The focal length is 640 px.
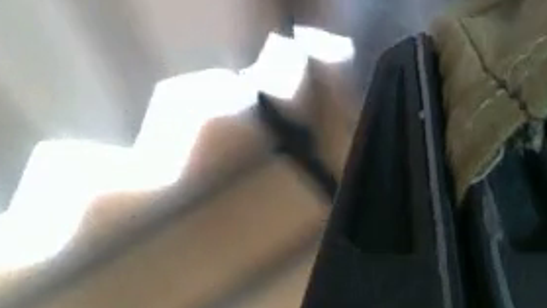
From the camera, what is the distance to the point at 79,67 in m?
0.778

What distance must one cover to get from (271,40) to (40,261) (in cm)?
41.8

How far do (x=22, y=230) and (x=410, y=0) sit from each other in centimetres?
64.2

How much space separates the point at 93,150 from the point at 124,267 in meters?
0.160

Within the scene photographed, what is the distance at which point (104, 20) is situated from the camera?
77.0 centimetres

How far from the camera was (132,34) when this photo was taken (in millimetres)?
809

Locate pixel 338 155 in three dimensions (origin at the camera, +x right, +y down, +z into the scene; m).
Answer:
(0.093, 0.001, 0.894)

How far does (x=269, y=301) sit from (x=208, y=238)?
0.119 meters

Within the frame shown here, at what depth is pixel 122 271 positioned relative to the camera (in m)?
0.855

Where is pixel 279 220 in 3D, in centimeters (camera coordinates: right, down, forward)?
(1.2, 8.5, 86.1)

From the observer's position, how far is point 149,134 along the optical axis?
933 millimetres

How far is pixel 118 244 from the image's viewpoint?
2.870 ft

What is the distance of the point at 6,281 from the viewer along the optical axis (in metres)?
0.868

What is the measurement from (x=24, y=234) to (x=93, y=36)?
0.292 metres

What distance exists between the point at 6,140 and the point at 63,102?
0.079 metres

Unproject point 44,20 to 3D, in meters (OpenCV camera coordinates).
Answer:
(-0.237, -0.143, 0.711)

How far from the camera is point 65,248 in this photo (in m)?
0.883

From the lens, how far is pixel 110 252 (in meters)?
0.871
